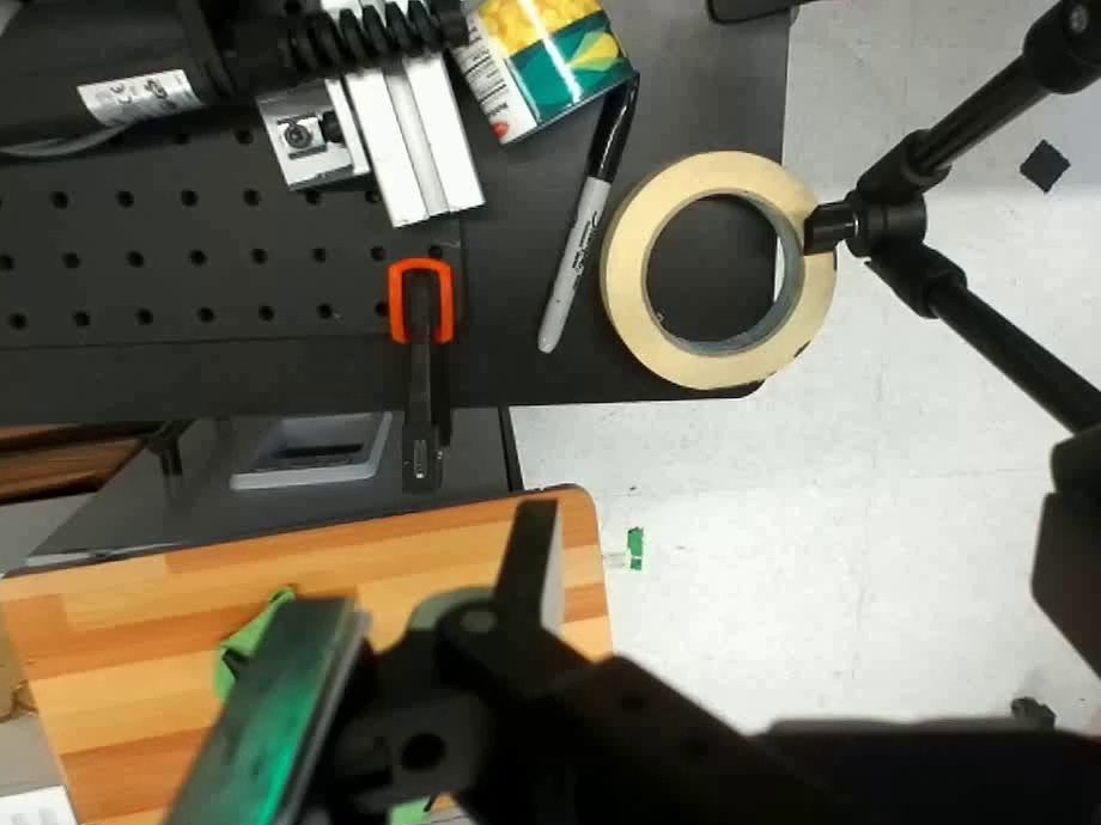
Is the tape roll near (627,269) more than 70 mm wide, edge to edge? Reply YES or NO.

YES.

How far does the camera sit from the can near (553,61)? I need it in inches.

Approximately 13.6 in.

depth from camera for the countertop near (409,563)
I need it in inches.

Approximately 24.4 in.

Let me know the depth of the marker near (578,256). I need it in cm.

Approximately 39.4 cm.

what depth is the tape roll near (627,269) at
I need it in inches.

Approximately 15.5 in.

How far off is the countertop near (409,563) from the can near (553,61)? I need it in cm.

Approximately 38.7 cm.

